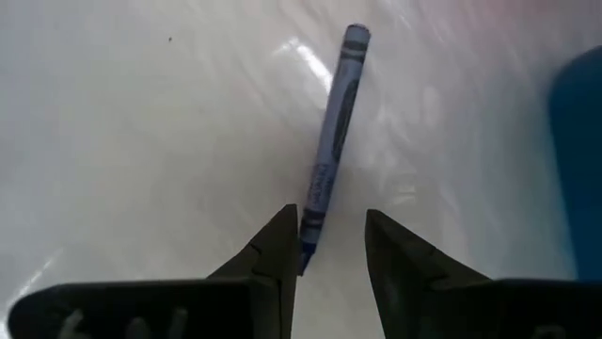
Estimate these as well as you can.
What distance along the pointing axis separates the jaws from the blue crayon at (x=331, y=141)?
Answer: It's 8 millimetres.
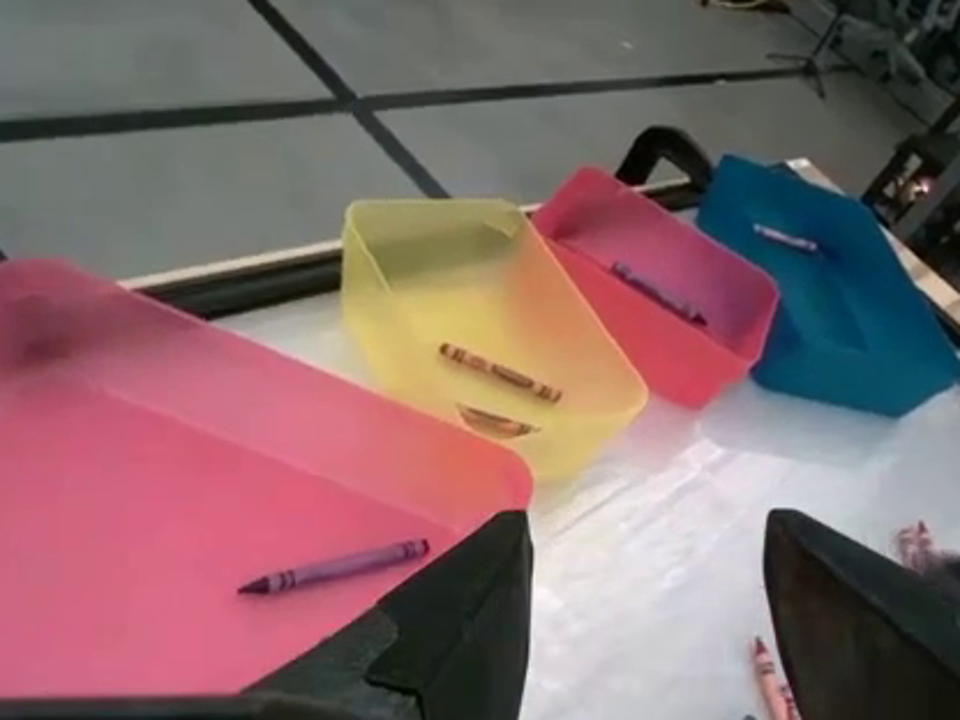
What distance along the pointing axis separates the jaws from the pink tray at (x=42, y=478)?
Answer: It's 212 millimetres.
